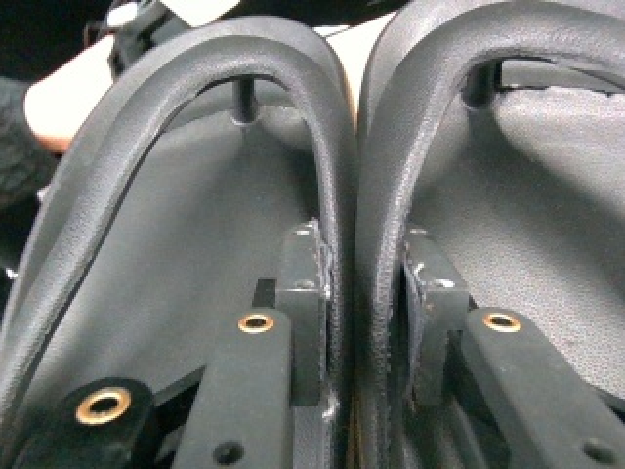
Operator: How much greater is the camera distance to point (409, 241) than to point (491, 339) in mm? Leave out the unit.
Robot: 26
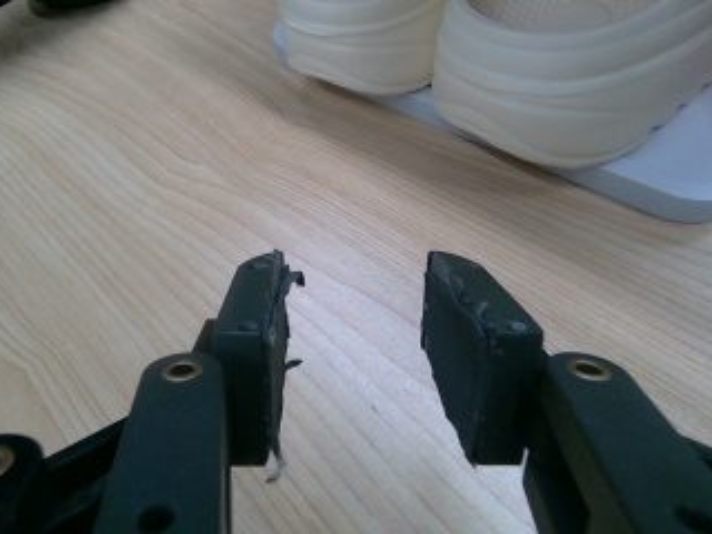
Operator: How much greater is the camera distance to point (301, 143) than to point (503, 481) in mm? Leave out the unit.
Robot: 92
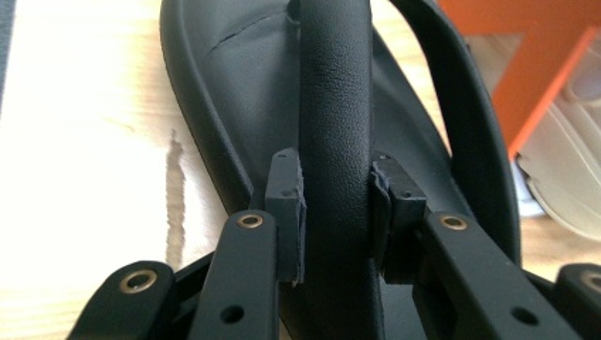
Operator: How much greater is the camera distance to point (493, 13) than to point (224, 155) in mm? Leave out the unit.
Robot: 85
